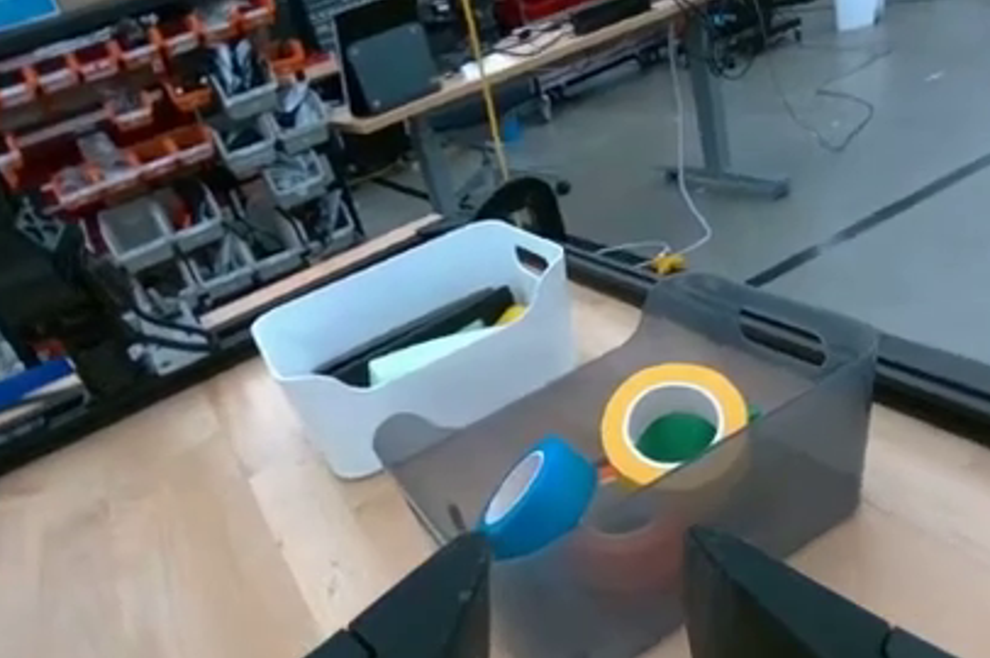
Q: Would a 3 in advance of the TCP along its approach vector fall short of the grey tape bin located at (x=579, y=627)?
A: yes
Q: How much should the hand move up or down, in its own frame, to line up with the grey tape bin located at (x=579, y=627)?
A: down 4.8 in
